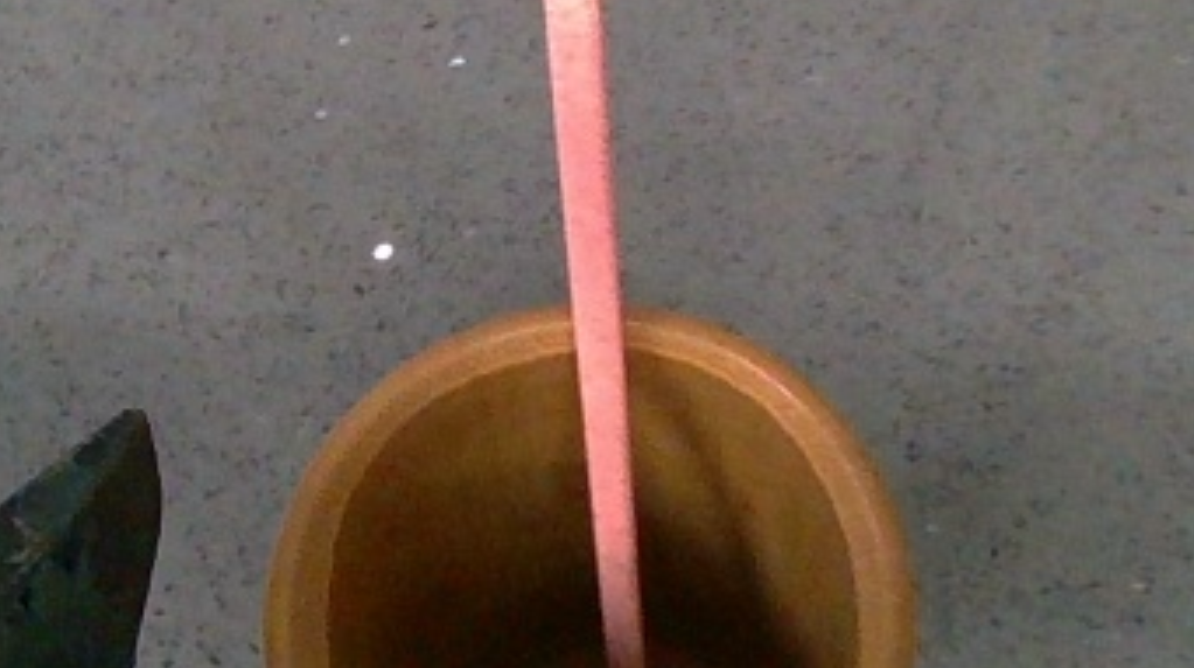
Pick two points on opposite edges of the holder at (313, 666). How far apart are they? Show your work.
True size: about 7.9 cm
Opposite edges: (264, 634), (915, 634)
Apparent size = 915 - 264 = 651 px
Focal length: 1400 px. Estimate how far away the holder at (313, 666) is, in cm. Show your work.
Distance from the camera = focal length * true size / apparent size = 1400 * 7.9 / 651 = 17.0 cm
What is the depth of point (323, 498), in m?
0.180
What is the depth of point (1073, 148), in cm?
37.3
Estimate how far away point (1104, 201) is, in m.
0.362
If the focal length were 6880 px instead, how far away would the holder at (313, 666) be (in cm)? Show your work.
Distance from the camera = focal length * true size / apparent size = 6880 * 7.9 / 651 = 83.5 cm
